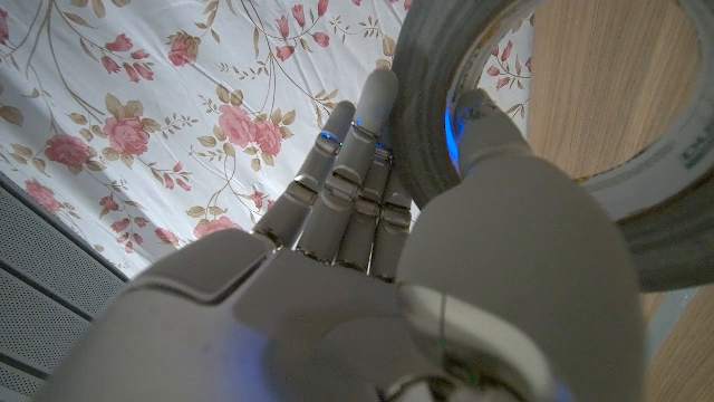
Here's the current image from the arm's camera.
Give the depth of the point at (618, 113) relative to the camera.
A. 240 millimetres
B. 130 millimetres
A.
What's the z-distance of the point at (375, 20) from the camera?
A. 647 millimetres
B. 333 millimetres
B.
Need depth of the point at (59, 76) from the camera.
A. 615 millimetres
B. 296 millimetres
B.
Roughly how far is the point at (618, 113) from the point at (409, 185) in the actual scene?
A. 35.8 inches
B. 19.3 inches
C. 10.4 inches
C.
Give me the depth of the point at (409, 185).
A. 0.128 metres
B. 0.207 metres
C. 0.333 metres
A.
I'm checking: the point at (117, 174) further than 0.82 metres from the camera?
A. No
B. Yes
A.
